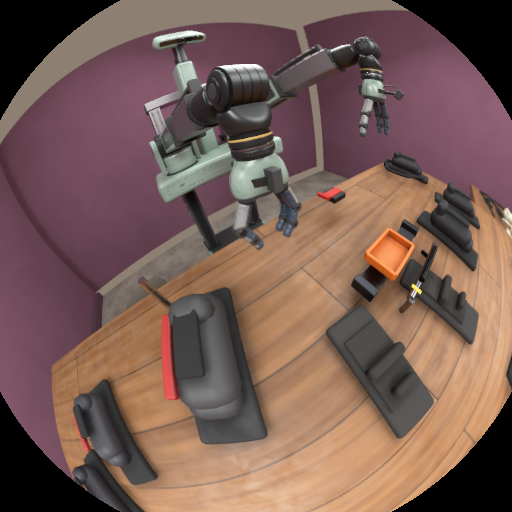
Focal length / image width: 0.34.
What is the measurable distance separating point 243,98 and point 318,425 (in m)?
0.441

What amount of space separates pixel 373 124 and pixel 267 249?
2072mm

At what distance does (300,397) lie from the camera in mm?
204

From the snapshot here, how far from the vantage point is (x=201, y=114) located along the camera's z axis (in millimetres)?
185

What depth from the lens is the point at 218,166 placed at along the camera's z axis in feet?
2.057

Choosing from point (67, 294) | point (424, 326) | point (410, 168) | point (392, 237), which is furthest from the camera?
point (67, 294)

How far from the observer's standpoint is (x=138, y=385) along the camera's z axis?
0.241m

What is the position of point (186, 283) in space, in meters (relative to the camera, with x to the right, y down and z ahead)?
(-0.174, 0.069, 0.410)

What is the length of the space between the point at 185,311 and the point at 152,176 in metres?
1.709

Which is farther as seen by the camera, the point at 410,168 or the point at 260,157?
the point at 410,168

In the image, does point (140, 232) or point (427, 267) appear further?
point (140, 232)

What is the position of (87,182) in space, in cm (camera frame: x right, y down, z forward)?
(-159.0, -69.3, 98.8)

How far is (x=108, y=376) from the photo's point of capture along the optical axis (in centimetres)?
25.1

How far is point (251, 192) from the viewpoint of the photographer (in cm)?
21.7

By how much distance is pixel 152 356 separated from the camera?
0.288m

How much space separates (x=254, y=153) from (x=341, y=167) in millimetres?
2466

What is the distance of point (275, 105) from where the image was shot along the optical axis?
47.2 centimetres

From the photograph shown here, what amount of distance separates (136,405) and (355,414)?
0.415 m

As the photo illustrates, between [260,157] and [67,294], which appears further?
[67,294]

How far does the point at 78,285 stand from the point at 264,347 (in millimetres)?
2103

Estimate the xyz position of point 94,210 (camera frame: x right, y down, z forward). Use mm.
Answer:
(-1613, -455, 1171)

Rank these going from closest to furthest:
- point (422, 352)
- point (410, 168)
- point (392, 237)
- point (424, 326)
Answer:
point (422, 352)
point (424, 326)
point (392, 237)
point (410, 168)

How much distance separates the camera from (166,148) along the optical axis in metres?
0.473
